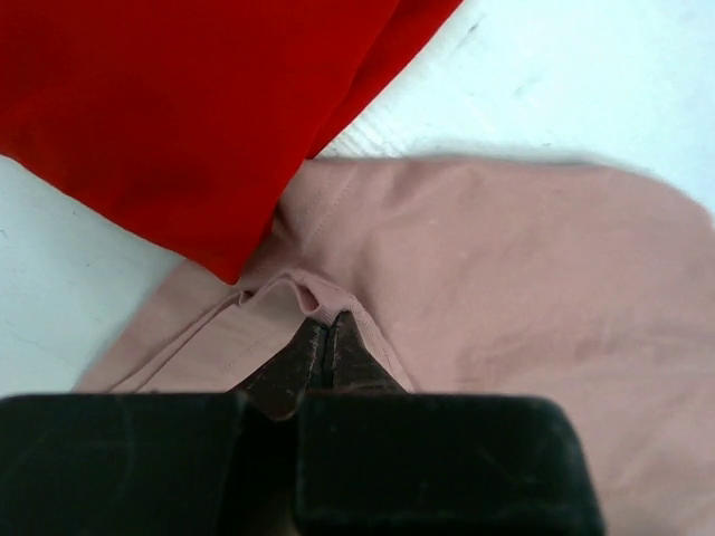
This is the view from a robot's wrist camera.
Input: Pick the nearer of the spot at (107, 390) and the spot at (282, 32). Reply in plain English.
Output: Should be the spot at (282, 32).
Input: For the spot at (650, 465) and the spot at (463, 271), whose distance to the camera is larger? Reply in plain English.
Output: The spot at (650, 465) is more distant.
Input: What distance separates the spot at (473, 45) from the camera? Answer in cm. Reply in plain English.
Output: It's roughly 16.4 cm from the lens.
Input: depth from camera for the spot at (573, 30)
Answer in cm. Reply in plain English.
Output: It's roughly 16.9 cm from the lens.
Input: Find the depth of the spot at (242, 127). Answer in cm. Reply in plain English.
Output: 13.3 cm from the camera.
Input: Any idea how far the spot at (473, 45) is from the spot at (463, 271)? Answer in cm. Reply in plain English.
Output: About 8.9 cm.
